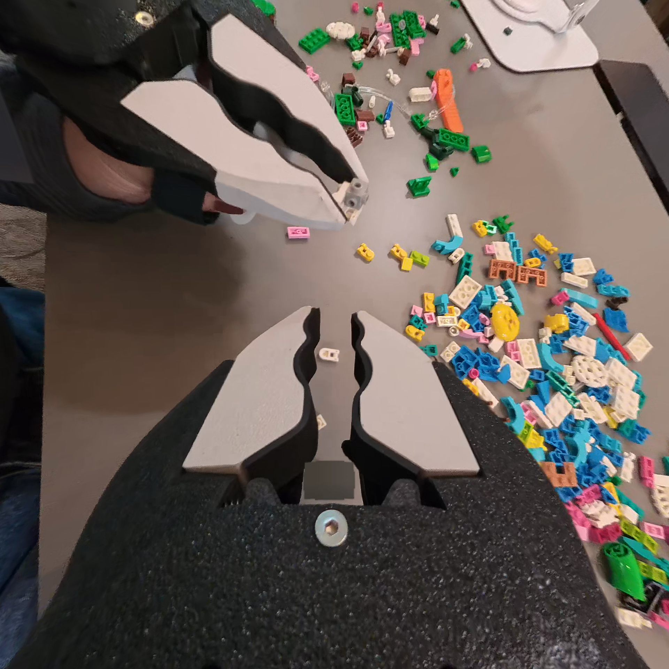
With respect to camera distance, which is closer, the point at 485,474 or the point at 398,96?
the point at 485,474

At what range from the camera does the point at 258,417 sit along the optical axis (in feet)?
0.243

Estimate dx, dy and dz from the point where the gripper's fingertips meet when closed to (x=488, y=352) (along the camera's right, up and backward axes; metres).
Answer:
(0.124, -0.025, -0.083)

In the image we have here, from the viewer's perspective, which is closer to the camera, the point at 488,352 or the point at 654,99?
the point at 488,352

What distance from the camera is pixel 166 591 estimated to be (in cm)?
4.2

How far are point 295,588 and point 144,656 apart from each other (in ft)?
0.066

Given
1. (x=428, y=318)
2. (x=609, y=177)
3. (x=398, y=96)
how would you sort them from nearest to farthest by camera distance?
1. (x=428, y=318)
2. (x=398, y=96)
3. (x=609, y=177)

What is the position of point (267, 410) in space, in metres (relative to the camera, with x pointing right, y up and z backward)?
(-0.018, -0.021, -0.076)

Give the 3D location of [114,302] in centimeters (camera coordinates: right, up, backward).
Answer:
(-14.4, 2.1, -18.3)

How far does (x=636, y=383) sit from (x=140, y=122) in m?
0.374

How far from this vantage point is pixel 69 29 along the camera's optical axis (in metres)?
0.098

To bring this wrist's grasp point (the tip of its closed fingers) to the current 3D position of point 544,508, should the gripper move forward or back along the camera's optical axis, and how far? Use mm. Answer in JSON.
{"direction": "back", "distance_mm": 87}

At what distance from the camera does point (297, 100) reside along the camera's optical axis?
4.82 inches

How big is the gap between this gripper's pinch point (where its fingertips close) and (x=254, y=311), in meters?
0.080

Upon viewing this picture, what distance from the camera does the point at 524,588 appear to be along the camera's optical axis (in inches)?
1.69

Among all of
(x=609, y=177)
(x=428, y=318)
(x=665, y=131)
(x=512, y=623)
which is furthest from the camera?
(x=665, y=131)

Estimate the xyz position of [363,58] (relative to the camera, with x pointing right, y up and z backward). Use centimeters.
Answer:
(3.0, 28.0, -28.5)

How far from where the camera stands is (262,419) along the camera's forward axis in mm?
73

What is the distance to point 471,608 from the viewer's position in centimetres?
4.1

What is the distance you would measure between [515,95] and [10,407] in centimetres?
57.8

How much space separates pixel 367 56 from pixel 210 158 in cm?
29.3

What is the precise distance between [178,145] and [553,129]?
401mm

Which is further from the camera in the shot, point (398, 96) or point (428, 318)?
point (398, 96)

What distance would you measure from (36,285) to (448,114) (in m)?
1.145

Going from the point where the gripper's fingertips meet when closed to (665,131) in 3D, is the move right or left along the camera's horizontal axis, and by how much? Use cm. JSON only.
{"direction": "right", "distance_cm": 41.5}

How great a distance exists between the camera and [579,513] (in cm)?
19.9

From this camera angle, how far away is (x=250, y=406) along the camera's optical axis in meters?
0.077
